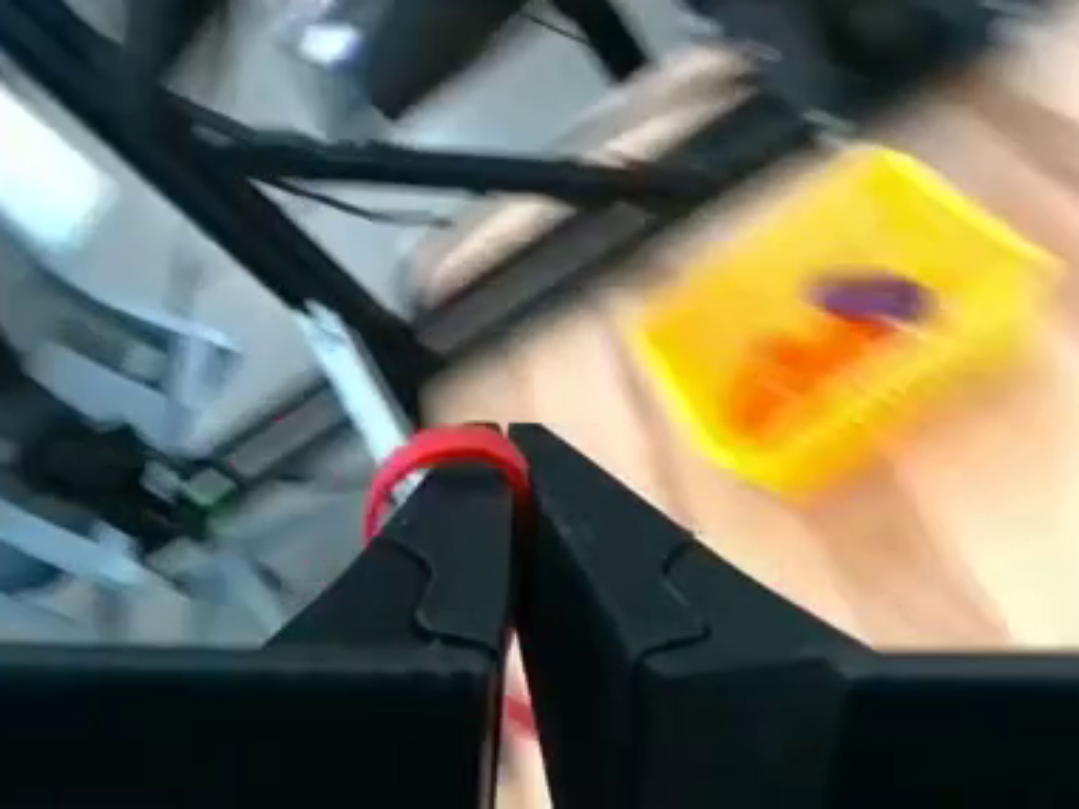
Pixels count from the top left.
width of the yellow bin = 0.158 m
